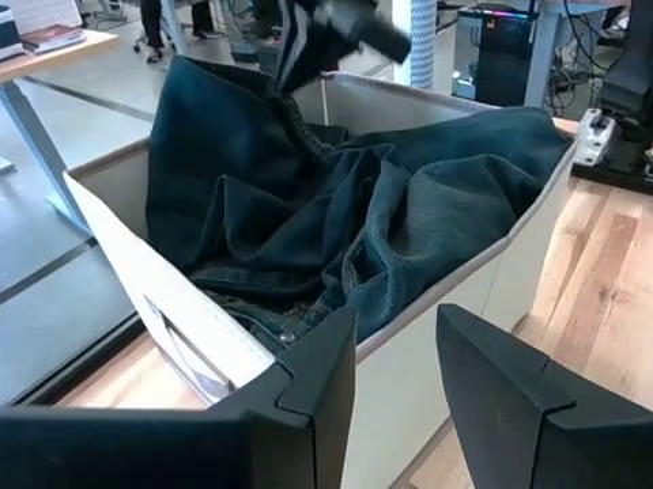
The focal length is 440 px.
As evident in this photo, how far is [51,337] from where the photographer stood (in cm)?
154.5

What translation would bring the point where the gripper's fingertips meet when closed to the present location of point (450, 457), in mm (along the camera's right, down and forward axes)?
(86, 156, 247)

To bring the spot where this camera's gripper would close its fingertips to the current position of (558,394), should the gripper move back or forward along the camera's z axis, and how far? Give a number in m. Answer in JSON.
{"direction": "back", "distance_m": 0.049}

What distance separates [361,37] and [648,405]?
0.39 meters

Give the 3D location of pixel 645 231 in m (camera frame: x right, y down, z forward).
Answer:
(0.398, -0.016, 0.523)

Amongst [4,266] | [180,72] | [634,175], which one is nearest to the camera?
[180,72]

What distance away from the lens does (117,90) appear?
3246 mm

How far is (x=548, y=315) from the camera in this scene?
0.45 m

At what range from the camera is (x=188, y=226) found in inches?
14.94

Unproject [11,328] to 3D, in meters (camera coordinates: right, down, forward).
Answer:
(-1.108, 0.296, 1.601)

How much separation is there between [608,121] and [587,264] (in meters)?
0.24

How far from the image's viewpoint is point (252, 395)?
6.3 cm

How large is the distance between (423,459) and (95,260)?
5.918 feet

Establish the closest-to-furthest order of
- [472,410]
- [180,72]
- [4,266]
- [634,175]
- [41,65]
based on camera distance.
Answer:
[472,410] → [180,72] → [634,175] → [41,65] → [4,266]

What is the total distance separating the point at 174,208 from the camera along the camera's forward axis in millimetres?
377

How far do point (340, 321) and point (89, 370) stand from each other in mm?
449

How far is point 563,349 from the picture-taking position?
415mm

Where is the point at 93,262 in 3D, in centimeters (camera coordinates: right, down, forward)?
(-94.1, 7.5, 182.8)

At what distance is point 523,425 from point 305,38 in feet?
1.08

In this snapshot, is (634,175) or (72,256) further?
(72,256)

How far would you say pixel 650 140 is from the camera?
0.54 meters

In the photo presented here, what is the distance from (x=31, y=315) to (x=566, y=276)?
1777mm

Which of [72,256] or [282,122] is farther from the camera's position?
[72,256]

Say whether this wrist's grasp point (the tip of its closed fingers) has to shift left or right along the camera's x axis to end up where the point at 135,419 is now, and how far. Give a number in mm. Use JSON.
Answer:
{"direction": "left", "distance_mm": 32}

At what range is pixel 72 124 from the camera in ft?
9.40

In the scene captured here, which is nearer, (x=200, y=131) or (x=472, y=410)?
(x=472, y=410)

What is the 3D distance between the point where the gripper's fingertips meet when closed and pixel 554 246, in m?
0.49
